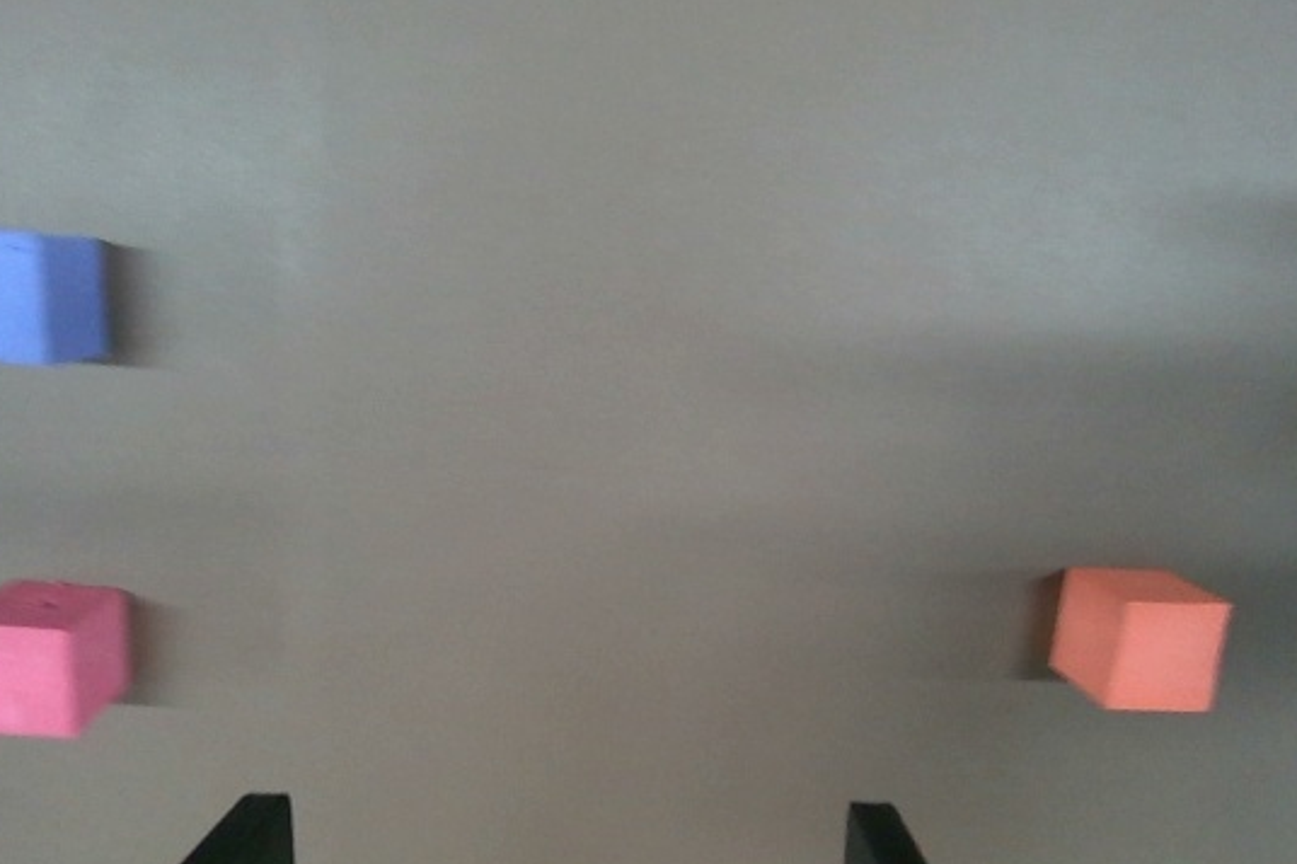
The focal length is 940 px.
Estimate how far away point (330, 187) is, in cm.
47.1
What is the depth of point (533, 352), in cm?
49.8
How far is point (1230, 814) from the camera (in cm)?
59.7
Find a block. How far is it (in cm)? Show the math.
Pixel: (37, 657)
Edges: (35, 582), (35, 734)
Span in pixels = 734 - 582 = 152 px
True span ≈ 8.2 cm
Depth = focal length · true span / span in pixels = 940 · 8.2 / 152 = 50.7 cm
